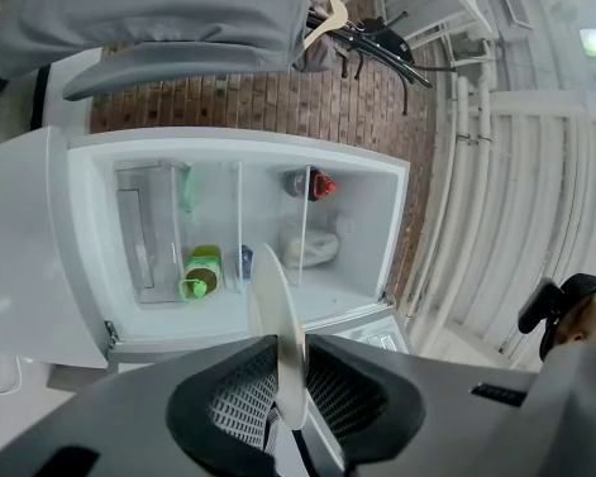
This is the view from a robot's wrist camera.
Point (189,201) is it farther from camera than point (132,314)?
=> Yes.
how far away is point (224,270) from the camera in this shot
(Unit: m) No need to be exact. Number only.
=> 0.73
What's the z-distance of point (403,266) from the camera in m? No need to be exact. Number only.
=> 1.56
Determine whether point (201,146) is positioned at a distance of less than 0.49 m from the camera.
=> Yes.
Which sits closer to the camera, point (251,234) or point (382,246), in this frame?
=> point (382,246)
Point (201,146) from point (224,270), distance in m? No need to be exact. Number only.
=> 0.52
